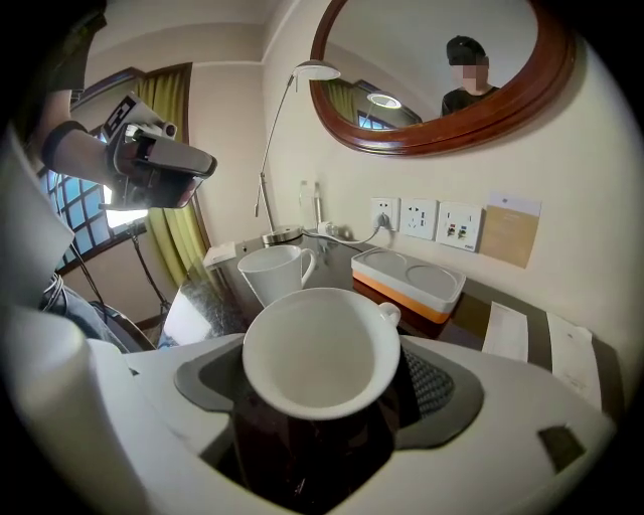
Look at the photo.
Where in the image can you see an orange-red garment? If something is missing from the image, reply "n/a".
n/a
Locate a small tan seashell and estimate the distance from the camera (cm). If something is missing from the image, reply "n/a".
n/a
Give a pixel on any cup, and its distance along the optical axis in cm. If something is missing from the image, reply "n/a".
275,270, 16 cm
